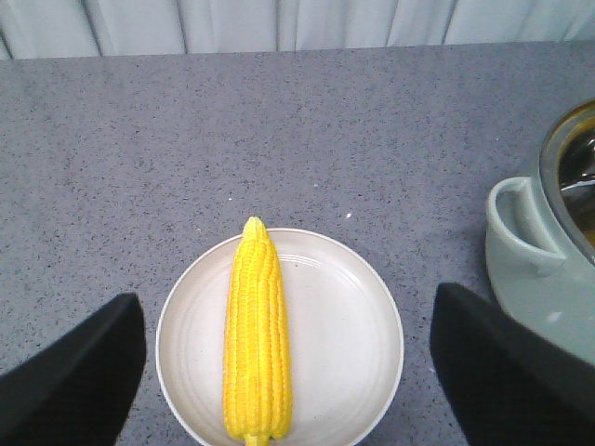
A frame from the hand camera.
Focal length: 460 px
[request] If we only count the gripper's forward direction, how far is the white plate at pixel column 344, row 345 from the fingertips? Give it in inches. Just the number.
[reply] 8
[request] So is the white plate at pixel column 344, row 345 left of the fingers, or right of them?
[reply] right
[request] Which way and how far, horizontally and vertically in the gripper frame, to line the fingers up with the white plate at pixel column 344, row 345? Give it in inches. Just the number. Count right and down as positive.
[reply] (2, 7)
